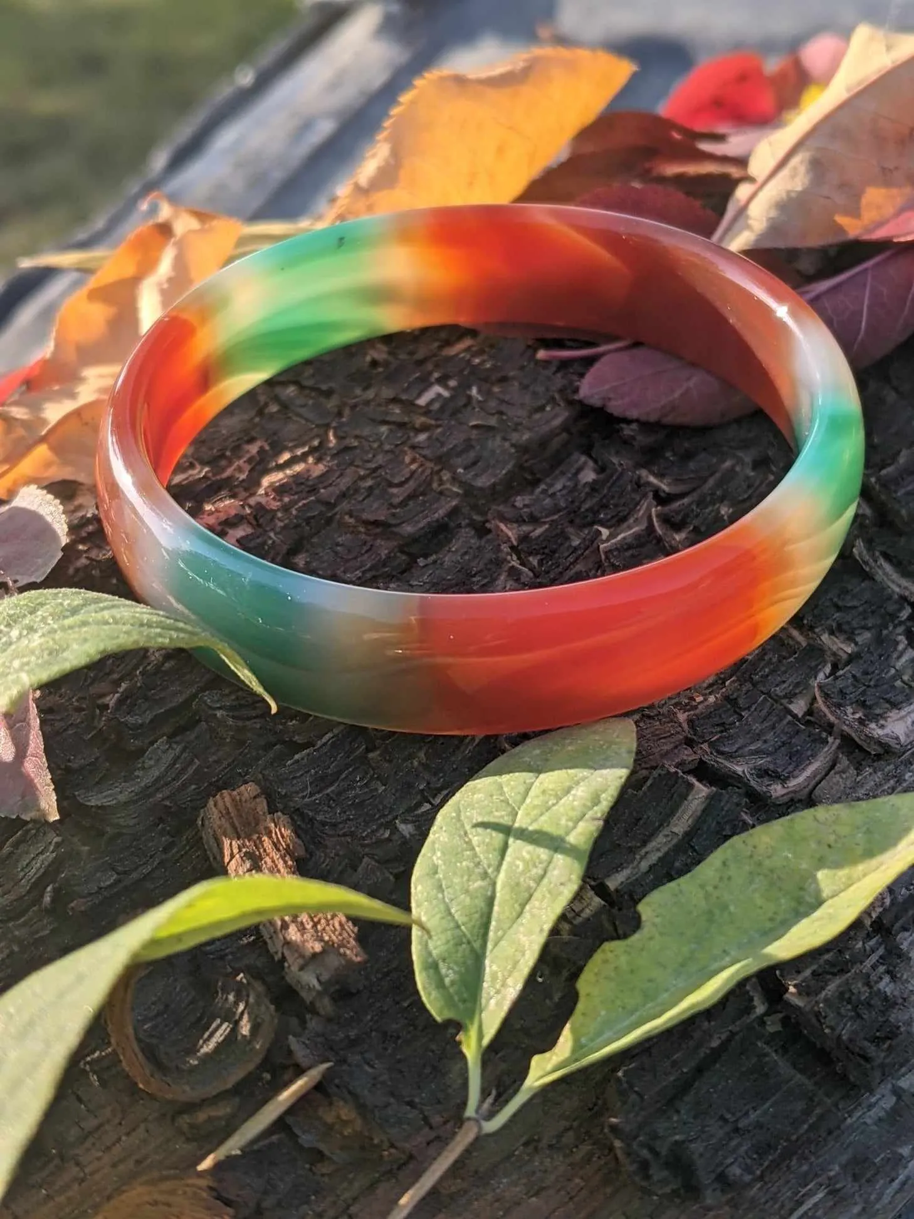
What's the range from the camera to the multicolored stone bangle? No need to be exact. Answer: Relative to the camera, the multicolored stone bangle sits at a depth of 7 inches.
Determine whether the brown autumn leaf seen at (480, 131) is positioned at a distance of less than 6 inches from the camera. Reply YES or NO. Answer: NO.
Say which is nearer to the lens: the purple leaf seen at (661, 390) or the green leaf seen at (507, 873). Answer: In the depth comparison of the purple leaf seen at (661, 390) and the green leaf seen at (507, 873), the closer one is the green leaf.
